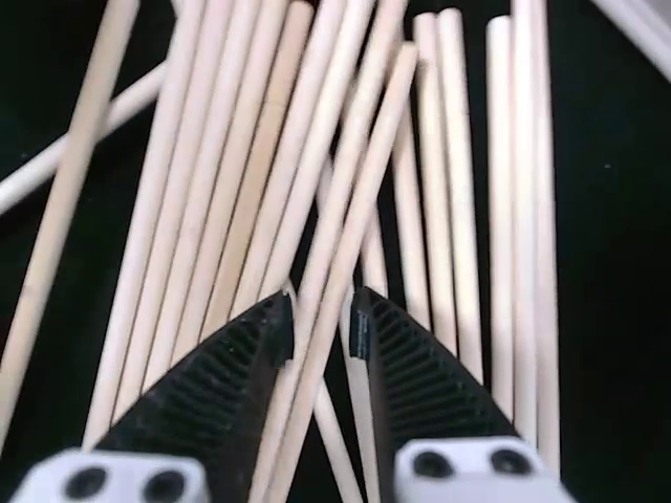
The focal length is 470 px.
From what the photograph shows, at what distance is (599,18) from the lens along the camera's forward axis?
0.126m

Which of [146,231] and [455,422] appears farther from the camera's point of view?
[146,231]

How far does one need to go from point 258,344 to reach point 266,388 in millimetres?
12

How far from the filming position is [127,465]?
0.248ft

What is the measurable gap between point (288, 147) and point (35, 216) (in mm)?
73

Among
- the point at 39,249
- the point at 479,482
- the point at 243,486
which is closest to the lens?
the point at 479,482

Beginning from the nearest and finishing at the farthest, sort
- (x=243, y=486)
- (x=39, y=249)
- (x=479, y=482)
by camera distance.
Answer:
1. (x=479, y=482)
2. (x=243, y=486)
3. (x=39, y=249)

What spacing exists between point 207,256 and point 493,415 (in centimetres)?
8.2

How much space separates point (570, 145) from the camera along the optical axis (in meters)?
0.130

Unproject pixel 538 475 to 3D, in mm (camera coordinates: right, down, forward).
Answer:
(33, 36, 75)

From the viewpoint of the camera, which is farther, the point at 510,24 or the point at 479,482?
the point at 510,24

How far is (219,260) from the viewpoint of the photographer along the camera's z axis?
133mm

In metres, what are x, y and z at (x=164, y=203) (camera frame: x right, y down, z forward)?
(-0.044, -0.011, 0.128)

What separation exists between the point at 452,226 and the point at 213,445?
0.083 metres

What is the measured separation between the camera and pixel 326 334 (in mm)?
134

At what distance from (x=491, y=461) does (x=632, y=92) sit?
106 mm

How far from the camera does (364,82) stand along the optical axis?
12.6 cm

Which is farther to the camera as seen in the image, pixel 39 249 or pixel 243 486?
pixel 39 249

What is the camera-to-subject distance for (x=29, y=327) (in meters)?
0.127

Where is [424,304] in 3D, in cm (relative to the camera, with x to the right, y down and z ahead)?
(2.7, 1.7, 13.6)

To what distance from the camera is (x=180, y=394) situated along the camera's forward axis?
9.6 centimetres

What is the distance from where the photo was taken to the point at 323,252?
0.132 metres

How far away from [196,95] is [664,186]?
0.422 ft
